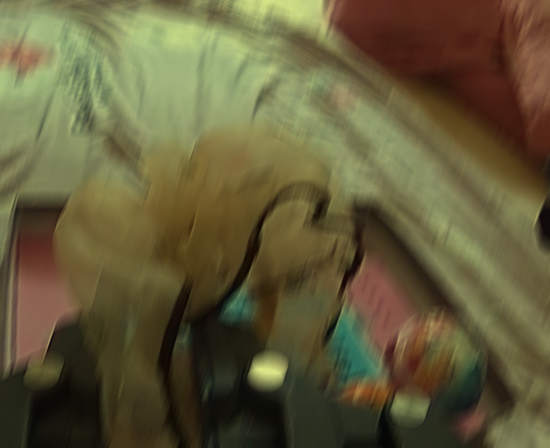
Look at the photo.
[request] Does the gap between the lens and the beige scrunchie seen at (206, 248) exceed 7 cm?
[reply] yep
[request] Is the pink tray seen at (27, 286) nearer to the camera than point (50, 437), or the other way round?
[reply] point (50, 437)
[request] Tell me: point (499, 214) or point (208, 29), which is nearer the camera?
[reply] point (499, 214)
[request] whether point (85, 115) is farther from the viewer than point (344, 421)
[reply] yep
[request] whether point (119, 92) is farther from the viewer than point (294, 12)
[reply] nope
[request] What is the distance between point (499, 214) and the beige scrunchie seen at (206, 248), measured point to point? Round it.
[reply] 51 cm
